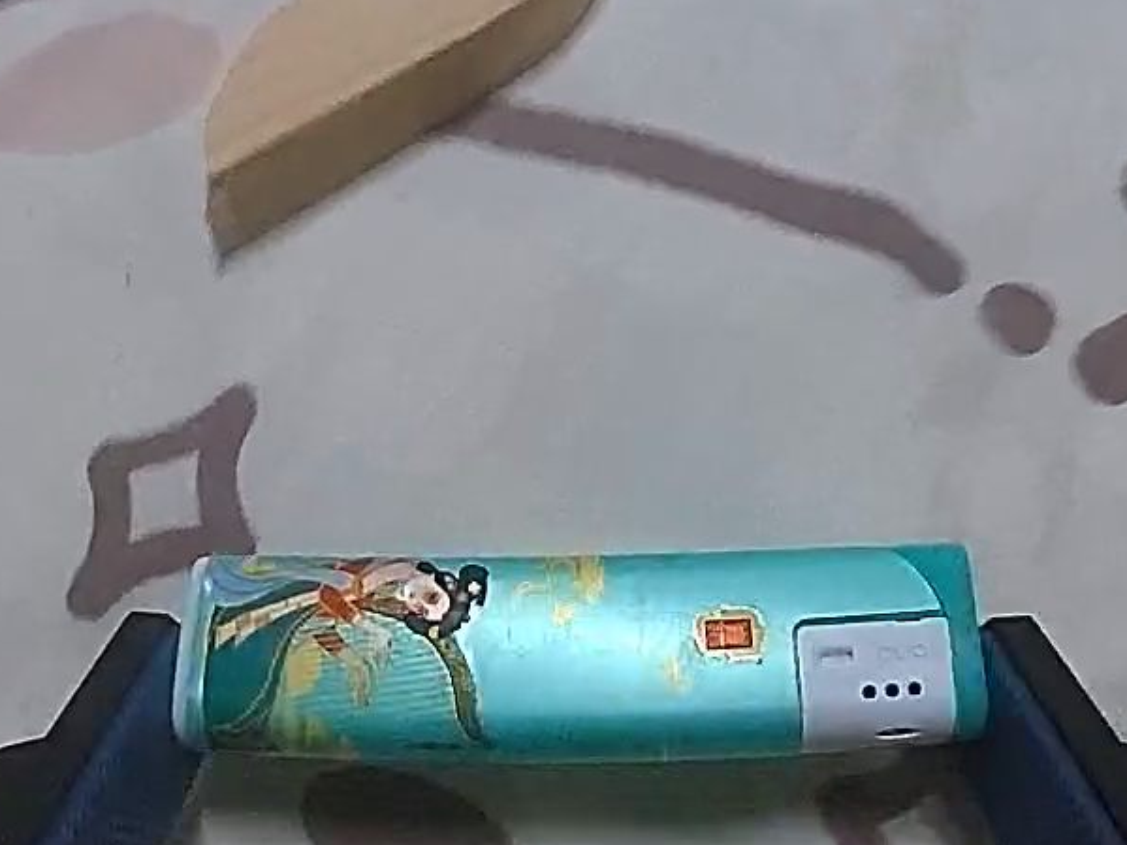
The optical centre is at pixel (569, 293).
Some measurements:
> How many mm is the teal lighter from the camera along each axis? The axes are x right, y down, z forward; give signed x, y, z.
(4, 31, 106)
